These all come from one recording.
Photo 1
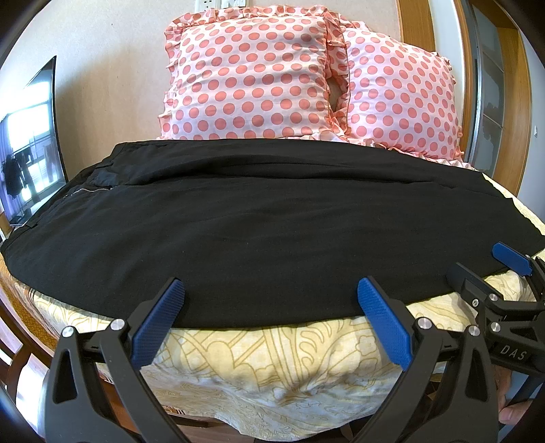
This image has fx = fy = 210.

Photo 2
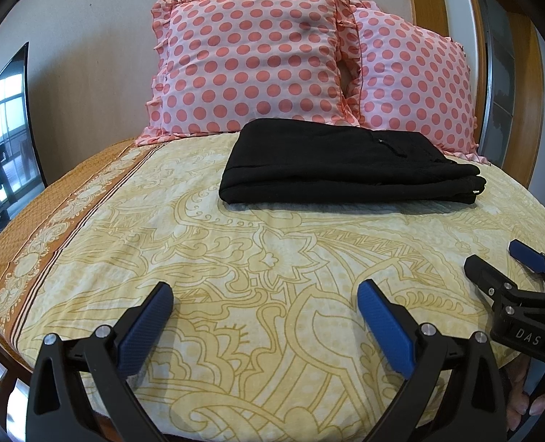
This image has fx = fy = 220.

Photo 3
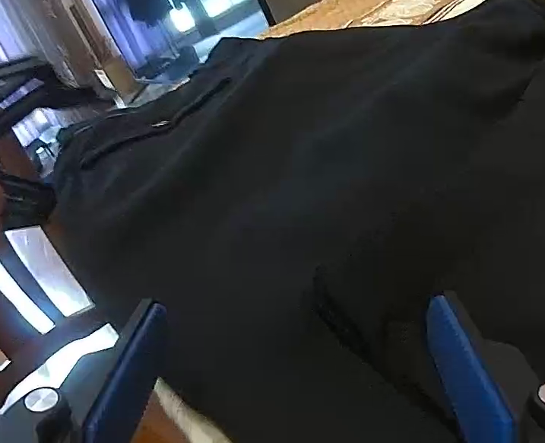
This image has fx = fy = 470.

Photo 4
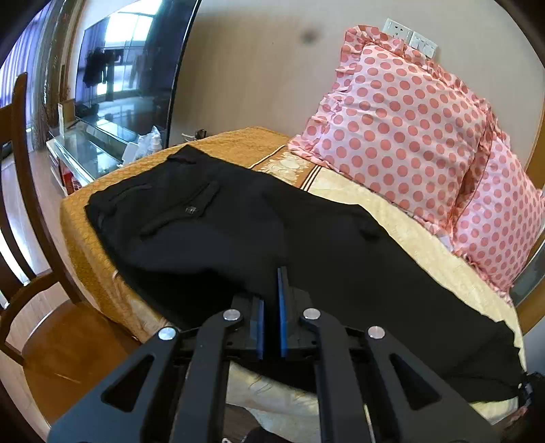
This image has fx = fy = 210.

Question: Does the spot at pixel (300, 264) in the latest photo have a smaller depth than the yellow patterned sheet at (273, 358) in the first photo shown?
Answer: No.

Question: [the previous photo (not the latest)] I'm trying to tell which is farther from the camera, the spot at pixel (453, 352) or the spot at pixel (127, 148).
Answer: The spot at pixel (127, 148).

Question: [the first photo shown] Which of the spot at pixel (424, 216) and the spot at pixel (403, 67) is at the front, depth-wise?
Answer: The spot at pixel (424, 216).

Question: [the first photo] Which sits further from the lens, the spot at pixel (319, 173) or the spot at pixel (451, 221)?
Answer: The spot at pixel (319, 173).

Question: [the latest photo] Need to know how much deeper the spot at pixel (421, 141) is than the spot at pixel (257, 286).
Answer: 28.2 centimeters.

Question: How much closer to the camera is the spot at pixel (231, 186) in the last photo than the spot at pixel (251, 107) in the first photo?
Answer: 17.3 centimeters.

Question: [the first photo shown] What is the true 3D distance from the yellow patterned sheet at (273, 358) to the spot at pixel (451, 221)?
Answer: 22.3 centimeters.

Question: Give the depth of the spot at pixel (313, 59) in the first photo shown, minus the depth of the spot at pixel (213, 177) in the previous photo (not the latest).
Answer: 15.7 centimeters.

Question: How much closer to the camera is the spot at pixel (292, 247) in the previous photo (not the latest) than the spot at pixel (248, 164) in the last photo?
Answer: 20.2 centimeters.

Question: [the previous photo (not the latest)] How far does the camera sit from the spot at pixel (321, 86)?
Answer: 27.9 centimeters.

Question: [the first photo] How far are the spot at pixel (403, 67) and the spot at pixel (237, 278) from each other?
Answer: 62.4 centimeters.

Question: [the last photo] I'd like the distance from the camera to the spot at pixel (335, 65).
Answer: 47.3 centimeters.

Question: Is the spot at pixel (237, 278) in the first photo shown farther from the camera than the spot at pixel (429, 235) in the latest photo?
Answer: No.

